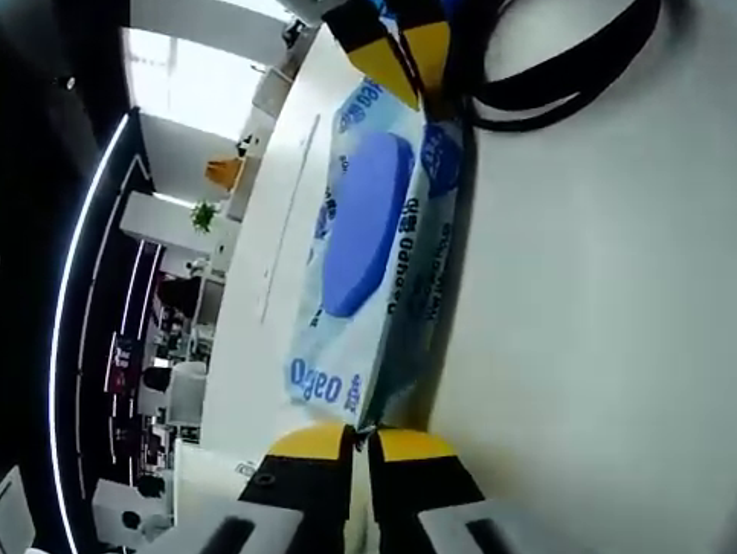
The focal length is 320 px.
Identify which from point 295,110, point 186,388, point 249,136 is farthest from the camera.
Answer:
point 249,136

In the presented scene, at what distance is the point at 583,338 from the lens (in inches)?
2.82

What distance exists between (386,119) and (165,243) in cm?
559.1

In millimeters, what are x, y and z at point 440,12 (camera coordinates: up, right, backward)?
(113, 31, -103)

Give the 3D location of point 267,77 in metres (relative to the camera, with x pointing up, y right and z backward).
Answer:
(1.668, -0.840, -2.248)

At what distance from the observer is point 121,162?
3638 mm

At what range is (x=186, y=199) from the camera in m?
5.22

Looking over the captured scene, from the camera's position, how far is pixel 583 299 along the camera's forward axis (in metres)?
0.07

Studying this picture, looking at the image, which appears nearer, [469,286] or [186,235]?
[469,286]

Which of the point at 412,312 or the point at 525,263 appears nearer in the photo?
the point at 525,263

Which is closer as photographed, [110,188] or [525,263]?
[525,263]

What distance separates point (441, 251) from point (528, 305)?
1.65 inches

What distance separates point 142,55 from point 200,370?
3601 millimetres

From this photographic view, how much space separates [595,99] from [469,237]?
0.237 feet

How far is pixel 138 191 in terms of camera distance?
4.44 m

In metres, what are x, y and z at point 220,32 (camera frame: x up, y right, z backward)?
(2.358, -1.428, -2.229)

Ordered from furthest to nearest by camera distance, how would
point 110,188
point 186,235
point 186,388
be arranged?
point 186,235 > point 110,188 > point 186,388

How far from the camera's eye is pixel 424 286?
0.12m

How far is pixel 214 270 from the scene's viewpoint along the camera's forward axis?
285.2 centimetres

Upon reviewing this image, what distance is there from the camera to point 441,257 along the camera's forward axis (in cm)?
12.1

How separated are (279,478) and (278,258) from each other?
12.58 inches

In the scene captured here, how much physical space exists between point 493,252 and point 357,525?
131mm

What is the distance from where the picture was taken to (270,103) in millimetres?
2307
